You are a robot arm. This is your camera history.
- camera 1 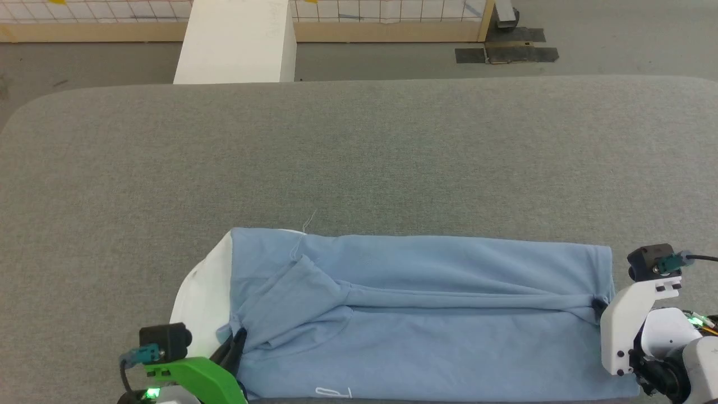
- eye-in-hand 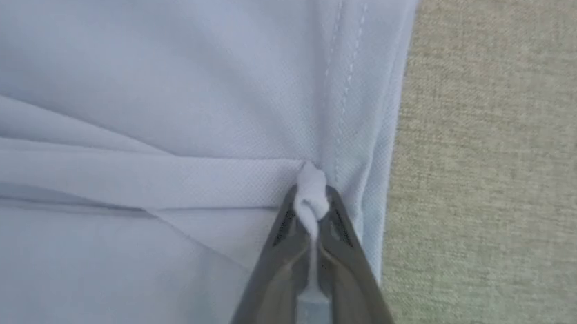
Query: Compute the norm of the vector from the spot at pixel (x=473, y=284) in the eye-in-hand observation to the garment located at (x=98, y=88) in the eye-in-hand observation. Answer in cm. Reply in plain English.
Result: roughly 13.1 cm
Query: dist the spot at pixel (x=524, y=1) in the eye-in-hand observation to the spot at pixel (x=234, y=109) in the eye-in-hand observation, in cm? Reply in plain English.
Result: They're about 9.7 cm apart.
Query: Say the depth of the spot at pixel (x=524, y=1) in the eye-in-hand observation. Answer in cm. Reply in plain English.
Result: I'd say 10.2 cm.
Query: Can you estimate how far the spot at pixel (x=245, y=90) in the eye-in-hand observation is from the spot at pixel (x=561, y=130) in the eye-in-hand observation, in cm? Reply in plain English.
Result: Looks like 9.8 cm.
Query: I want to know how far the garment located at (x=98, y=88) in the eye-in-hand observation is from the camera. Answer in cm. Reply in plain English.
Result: Maybe 11.0 cm.
